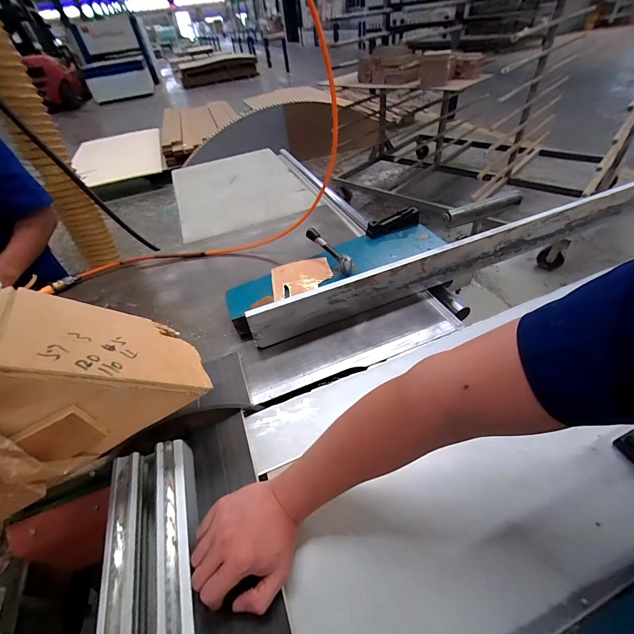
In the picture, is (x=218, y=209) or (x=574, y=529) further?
(x=218, y=209)

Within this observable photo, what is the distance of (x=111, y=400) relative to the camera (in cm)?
31.9

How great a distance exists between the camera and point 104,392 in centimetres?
30.9

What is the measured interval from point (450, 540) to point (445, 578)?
3.9 cm

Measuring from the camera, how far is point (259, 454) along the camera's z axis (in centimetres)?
46.4

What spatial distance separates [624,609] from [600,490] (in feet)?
0.376

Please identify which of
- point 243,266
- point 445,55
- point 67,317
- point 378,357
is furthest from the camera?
point 445,55

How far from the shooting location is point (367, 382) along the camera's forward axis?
53.4cm

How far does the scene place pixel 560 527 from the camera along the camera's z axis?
0.365 metres

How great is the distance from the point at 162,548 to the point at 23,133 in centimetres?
129.0

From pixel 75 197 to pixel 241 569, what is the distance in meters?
1.302

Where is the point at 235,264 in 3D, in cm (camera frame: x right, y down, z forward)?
(-22.7, -14.8, 84.8)

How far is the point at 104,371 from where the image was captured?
1.018ft

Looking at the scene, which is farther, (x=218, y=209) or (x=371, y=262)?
(x=218, y=209)

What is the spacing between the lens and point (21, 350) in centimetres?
27.5

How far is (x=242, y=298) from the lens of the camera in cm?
64.7

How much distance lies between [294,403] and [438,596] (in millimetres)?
299

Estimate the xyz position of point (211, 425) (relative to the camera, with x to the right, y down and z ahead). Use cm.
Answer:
(-16.9, 17.5, 48.8)

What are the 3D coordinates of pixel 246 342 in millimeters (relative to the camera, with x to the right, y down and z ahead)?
(-143, 52, 620)

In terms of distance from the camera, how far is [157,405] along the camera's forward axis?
35.5 centimetres

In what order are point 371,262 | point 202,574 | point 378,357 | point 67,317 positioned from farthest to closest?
point 371,262 > point 378,357 > point 67,317 > point 202,574

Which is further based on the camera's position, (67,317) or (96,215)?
(96,215)

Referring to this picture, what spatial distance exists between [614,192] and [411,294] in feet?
1.895
